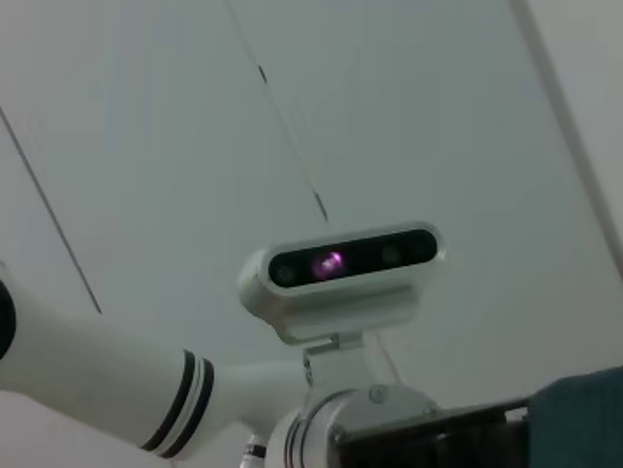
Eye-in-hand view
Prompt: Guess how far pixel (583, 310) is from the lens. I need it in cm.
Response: 157.2

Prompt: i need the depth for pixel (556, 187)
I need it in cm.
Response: 155.2

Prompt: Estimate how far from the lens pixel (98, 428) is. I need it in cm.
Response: 54.8

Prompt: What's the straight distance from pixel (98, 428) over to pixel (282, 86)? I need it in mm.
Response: 1051

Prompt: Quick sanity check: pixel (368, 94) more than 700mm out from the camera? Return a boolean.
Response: true

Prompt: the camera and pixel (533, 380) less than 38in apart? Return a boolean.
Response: false

